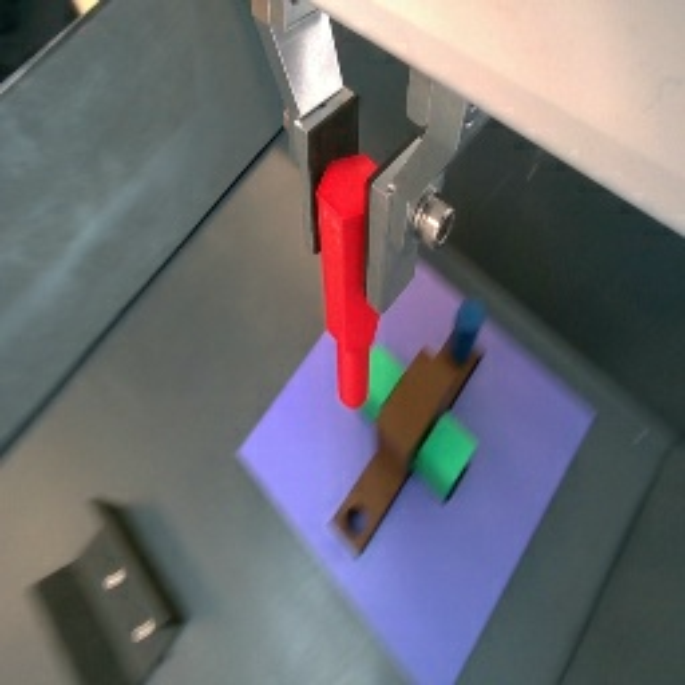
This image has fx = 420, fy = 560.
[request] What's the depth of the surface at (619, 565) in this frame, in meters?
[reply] 0.369 m.
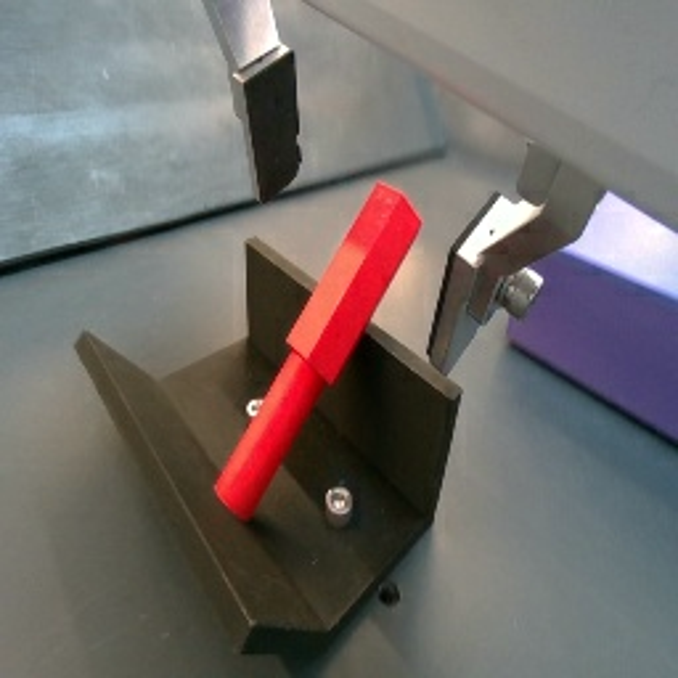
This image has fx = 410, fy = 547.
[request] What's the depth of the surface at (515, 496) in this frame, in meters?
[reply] 0.172 m.
